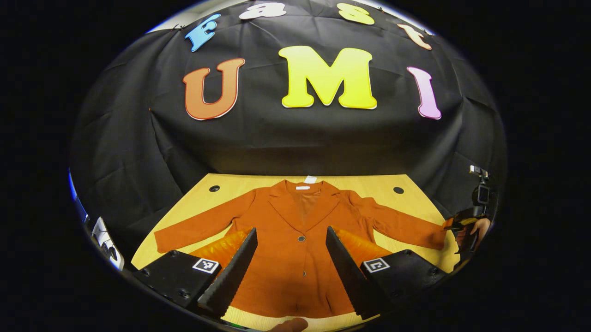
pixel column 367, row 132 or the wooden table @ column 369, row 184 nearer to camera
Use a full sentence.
Of pixel column 367, row 132 and the wooden table @ column 369, row 184, the shallower in depth is pixel column 367, row 132.

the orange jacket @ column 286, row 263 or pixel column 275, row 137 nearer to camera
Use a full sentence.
Of the orange jacket @ column 286, row 263 and pixel column 275, row 137, the shallower in depth is the orange jacket @ column 286, row 263.

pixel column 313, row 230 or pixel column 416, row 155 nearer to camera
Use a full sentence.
Of pixel column 313, row 230 and pixel column 416, row 155, the shallower in depth is pixel column 313, row 230.

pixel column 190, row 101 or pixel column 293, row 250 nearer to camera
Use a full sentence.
Of pixel column 190, row 101 and pixel column 293, row 250, the shallower in depth is pixel column 293, row 250.

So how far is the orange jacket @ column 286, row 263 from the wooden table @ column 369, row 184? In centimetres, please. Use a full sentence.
Between the orange jacket @ column 286, row 263 and the wooden table @ column 369, row 184, the distance is 48cm.

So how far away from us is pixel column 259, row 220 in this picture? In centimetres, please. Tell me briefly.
Measured from the camera, pixel column 259, row 220 is 43cm away.

